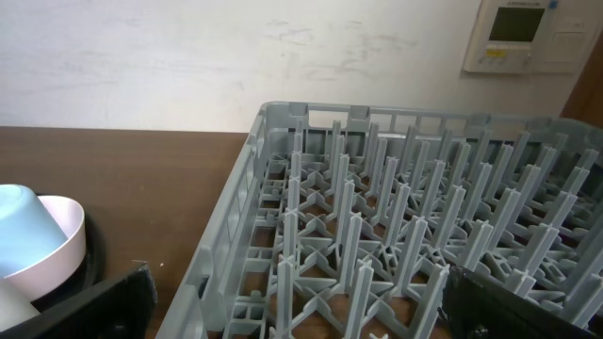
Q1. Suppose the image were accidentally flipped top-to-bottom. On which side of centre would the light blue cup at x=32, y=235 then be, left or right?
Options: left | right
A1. left

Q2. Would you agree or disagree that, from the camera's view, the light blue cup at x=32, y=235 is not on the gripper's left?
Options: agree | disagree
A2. disagree

